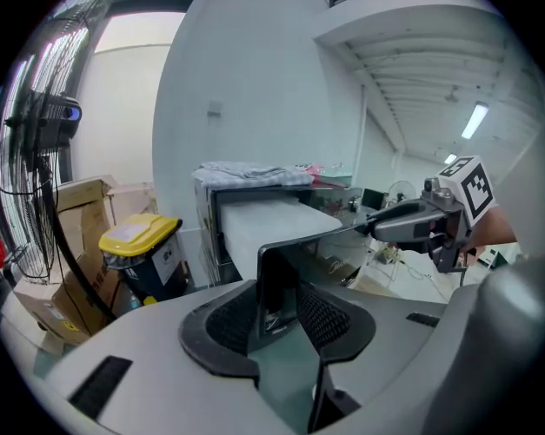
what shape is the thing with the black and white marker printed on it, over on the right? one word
Cube
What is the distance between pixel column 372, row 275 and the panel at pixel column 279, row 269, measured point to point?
213 centimeters
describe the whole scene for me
A gripper with dark, textured fingers is in front of an open metal-looking appliance with a folded cloth on top, in a white-walled indoor space. To the left are cardboard boxes and a dark bin with a yellow lid. On the right, a hand is by a mechanical device with a black and white marker cube on it.
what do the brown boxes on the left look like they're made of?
Cardboard
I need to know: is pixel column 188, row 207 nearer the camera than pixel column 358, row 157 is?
yes
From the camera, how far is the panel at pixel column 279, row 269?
9 centimeters
